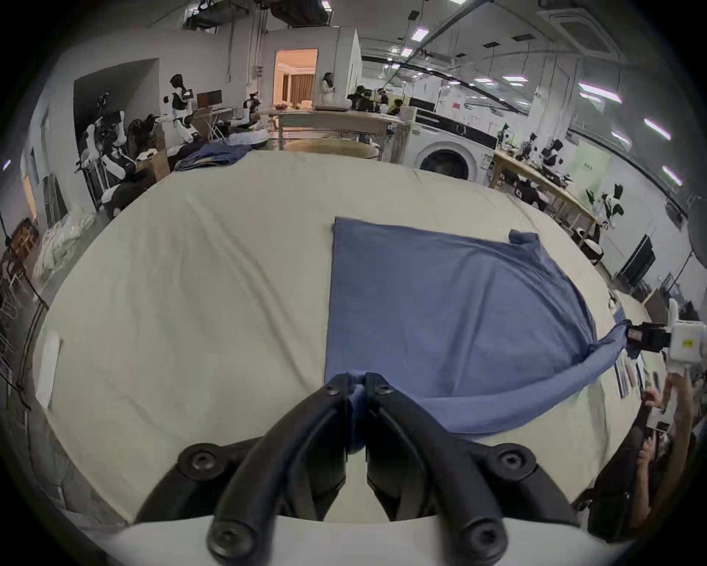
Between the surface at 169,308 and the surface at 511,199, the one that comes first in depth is the surface at 169,308.
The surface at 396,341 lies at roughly 24 centimeters from the camera.
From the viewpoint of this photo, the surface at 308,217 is 40 centimeters away.
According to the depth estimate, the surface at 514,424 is 15 centimeters from the camera.
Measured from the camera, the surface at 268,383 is 19 centimeters away.
